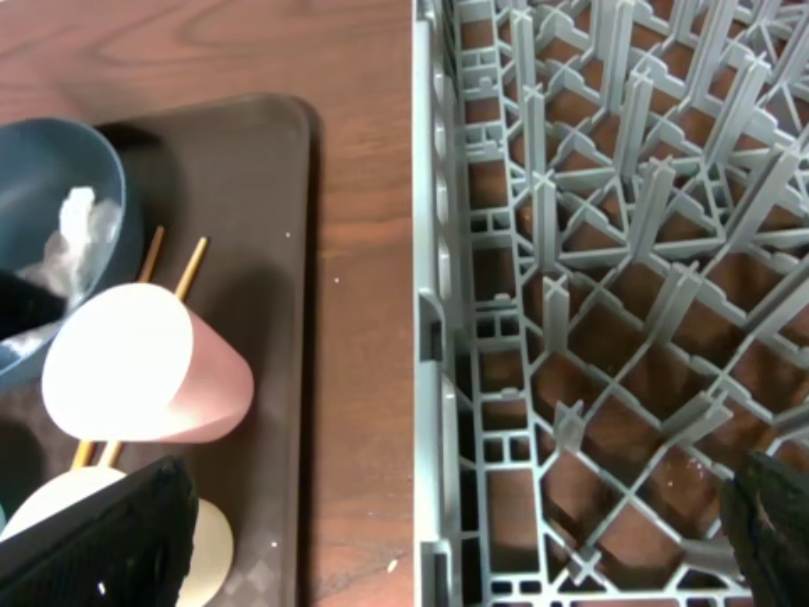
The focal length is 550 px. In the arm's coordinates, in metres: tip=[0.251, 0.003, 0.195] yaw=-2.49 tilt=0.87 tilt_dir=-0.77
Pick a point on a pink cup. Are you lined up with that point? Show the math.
Pink cup: at (139, 365)
Where the gripper would land if lowered straight down: (523, 532)
Offset right in the image: about -0.170 m
Offset up in the image: about 0.069 m
Image right, in the arm's axes = (cos(yaw), sin(yaw)) = (cos(-2.49), sin(-2.49)) = (-0.795, -0.606)
Image up, in the arm's axes = (-sin(yaw), cos(yaw)) = (0.606, -0.795)
Move = offset right * image right + offset up * image up = -0.170 * (-0.795, -0.606) + 0.069 * (0.606, -0.795) = (0.177, 0.048) m
New position = tip + move = (0.251, 0.003) + (0.177, 0.048) = (0.428, 0.051) m
Distance to move = sqrt(0.177^2 + 0.048^2) = 0.183 m
Lined up (within 0.02 m)? 0.183 >= 0.02, so no
